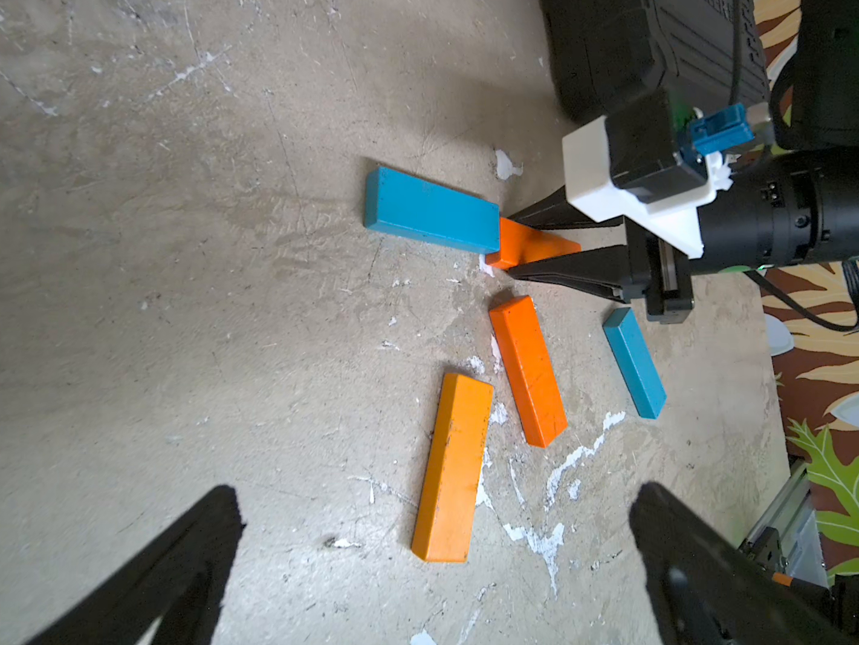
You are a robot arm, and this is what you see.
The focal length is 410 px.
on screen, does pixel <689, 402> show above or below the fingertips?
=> above
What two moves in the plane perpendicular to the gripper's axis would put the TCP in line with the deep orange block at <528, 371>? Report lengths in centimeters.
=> right 6 centimeters / down 8 centimeters
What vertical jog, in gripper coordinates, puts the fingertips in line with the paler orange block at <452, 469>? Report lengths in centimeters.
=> down 10 centimeters
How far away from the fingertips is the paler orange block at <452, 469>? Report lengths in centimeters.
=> 13 centimeters
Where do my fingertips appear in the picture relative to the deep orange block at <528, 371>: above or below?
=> below
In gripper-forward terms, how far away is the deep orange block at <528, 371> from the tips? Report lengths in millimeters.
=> 147 millimeters
